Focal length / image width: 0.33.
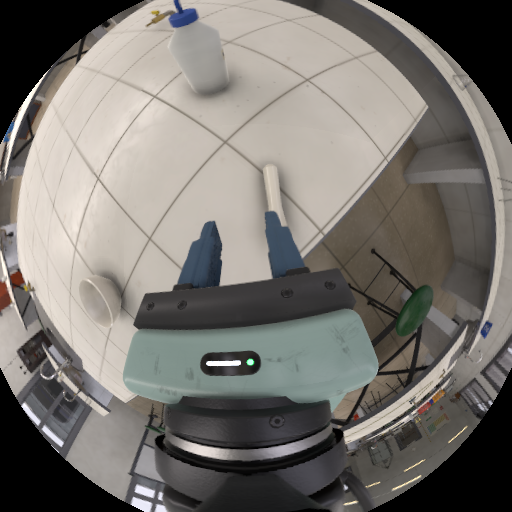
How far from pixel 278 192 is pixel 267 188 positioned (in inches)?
0.62

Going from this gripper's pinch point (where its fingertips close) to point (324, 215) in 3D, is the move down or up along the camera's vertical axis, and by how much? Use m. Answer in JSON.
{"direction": "up", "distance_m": 0.038}

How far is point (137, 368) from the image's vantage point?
0.04 metres

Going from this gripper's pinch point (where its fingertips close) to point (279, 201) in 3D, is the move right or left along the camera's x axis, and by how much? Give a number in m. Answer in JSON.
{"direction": "right", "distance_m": 0.044}

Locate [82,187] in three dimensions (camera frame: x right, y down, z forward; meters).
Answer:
(-0.399, -0.157, 0.213)

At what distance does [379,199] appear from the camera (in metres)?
1.00

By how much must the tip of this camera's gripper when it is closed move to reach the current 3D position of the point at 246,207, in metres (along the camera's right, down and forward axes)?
(-0.001, -0.046, 0.086)

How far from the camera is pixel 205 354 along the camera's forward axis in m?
0.05

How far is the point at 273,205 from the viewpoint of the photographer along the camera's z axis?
21.5 centimetres

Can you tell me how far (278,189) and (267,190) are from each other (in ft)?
0.05

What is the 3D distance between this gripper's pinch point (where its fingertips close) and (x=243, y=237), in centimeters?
9.8

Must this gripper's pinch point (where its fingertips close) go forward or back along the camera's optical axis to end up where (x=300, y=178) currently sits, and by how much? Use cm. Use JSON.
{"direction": "forward", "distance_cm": 7.3}

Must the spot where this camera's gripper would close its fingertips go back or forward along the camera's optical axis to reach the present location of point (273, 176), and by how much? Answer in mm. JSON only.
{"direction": "forward", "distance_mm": 54}

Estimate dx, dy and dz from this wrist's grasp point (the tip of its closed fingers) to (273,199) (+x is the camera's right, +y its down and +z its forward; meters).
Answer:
(0.036, -0.050, 0.062)

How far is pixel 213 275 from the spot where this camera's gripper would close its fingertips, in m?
0.06

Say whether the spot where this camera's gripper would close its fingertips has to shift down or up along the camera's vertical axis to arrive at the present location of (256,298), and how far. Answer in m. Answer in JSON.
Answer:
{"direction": "down", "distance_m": 0.040}

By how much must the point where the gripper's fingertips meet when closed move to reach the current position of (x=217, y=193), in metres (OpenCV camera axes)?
(-0.044, -0.067, 0.080)

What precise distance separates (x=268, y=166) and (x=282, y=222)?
79 millimetres

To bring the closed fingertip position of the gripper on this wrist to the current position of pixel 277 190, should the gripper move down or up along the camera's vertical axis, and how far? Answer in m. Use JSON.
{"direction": "up", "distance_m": 0.063}

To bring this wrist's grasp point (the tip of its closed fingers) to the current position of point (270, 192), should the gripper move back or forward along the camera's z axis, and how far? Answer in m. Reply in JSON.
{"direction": "forward", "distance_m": 0.060}
